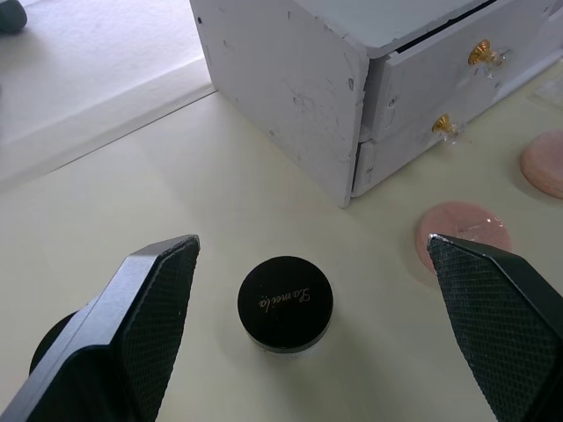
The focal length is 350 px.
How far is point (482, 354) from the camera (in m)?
0.076
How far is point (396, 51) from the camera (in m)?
0.154
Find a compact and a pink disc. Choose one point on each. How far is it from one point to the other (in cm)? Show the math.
Compact: pixel (286, 294), depth ≈ 18.8 cm
Pink disc: pixel (542, 158), depth ≈ 25.2 cm
Offset in the image plane ≈ 20.6 cm
Depth offset = 25.2 - 18.8 = 6.4 cm
Straight-line distance = √(offset in the image plane² + depth offset²) = √(20.6² + 6.4²) = 21.6 cm
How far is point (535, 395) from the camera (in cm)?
6.0
